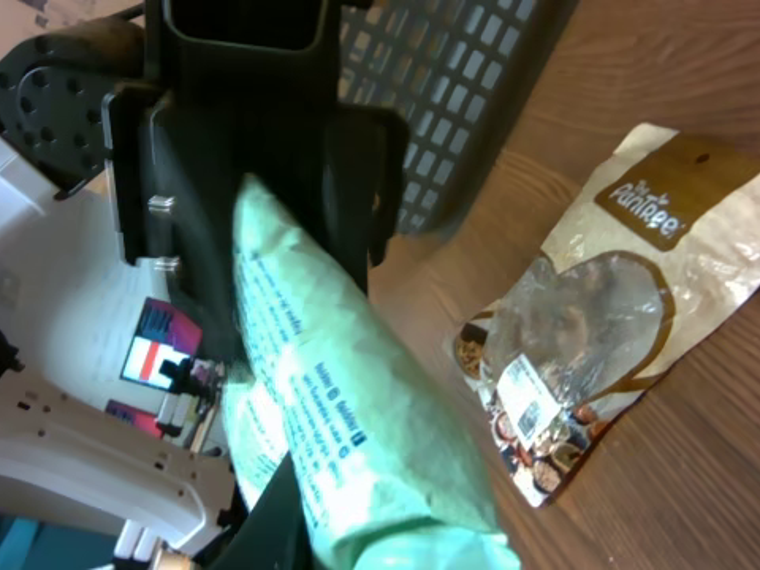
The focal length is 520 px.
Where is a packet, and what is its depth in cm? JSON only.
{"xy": [687, 219], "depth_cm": 27.2}
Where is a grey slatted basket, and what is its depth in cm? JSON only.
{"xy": [445, 57], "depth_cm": 51.0}
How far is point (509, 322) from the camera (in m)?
0.362
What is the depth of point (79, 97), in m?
0.213
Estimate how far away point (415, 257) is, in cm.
69.5
